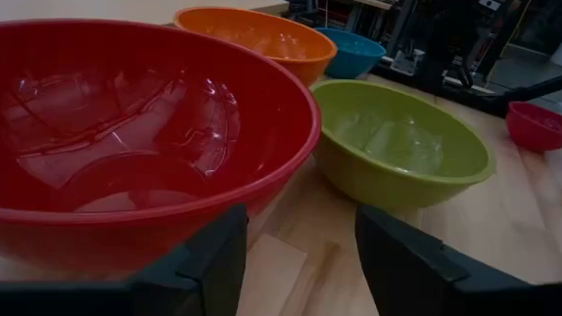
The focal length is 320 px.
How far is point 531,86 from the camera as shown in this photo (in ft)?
2.151

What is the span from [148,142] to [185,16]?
236mm

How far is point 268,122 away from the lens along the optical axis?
0.259 meters

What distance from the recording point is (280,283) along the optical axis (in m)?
0.222

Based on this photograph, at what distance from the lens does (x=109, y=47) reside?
0.867ft

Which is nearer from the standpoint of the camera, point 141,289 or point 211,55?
point 141,289

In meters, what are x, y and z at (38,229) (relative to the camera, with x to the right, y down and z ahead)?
(-0.085, 0.025, 0.108)

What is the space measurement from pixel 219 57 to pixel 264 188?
18.1 centimetres

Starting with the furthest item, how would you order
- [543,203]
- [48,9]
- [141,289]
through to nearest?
[48,9] > [543,203] > [141,289]

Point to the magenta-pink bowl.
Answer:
(545,125)

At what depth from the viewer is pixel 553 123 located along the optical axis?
568mm

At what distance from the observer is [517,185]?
423 millimetres

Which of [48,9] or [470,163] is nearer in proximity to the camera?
[470,163]

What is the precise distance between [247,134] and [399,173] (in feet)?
0.419

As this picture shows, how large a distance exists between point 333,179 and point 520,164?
1.201ft

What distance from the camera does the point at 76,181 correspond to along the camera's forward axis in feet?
0.777

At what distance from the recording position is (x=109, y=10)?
558 millimetres

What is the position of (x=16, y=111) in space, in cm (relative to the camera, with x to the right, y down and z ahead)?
(-18.4, -3.3, 21.8)
